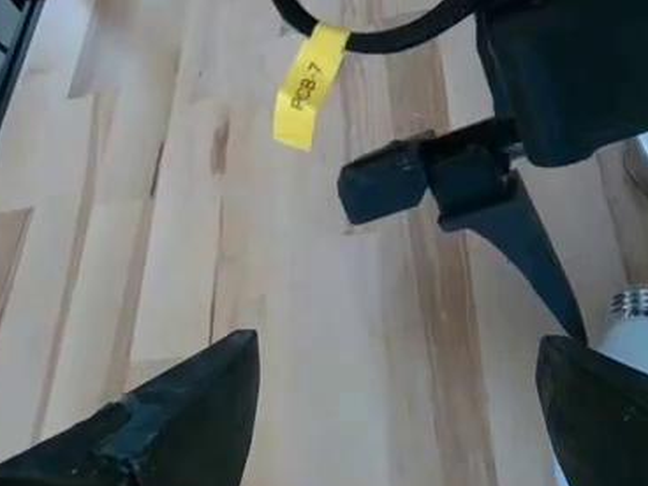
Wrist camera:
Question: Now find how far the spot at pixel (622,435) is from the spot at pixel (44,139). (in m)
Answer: My estimate is 0.41 metres.

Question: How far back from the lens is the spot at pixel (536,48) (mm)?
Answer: Somewhere near 130 millimetres.

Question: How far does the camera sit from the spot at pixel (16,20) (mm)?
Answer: Around 491 millimetres.

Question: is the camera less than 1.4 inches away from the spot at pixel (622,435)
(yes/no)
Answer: no

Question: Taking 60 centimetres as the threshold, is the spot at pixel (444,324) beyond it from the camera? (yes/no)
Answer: no

